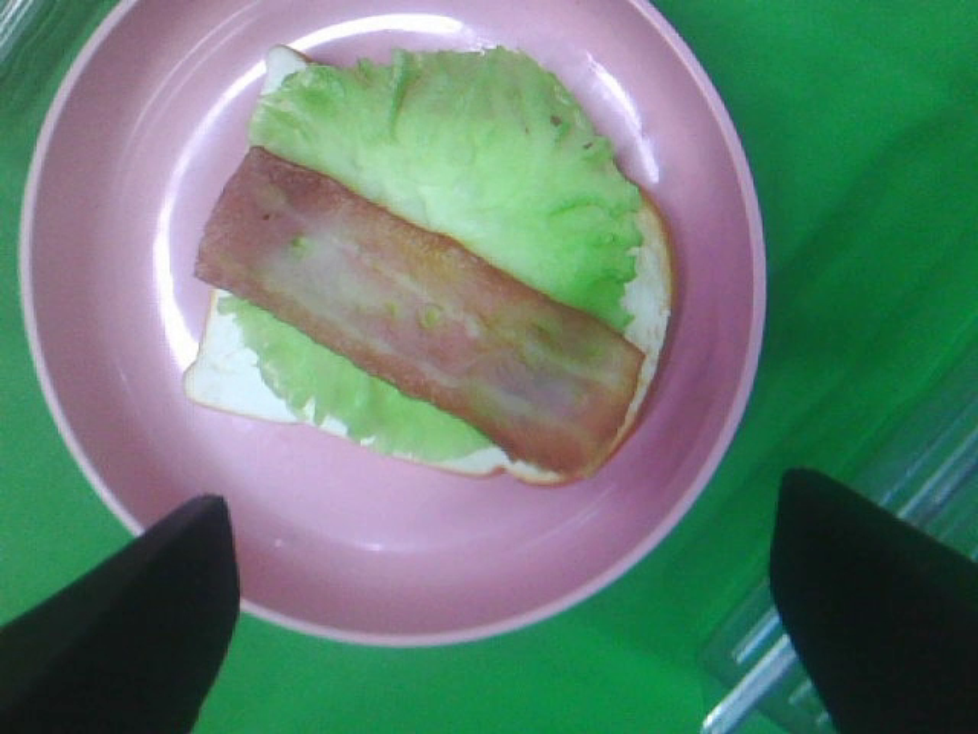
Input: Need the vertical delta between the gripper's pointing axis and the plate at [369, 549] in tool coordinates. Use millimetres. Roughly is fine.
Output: Down 79 millimeters
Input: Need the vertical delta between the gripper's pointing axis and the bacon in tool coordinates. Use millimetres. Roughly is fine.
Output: Up 8 millimeters
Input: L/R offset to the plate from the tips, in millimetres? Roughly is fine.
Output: Left 37 millimeters
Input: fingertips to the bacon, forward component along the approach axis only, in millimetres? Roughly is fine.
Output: 106 millimeters
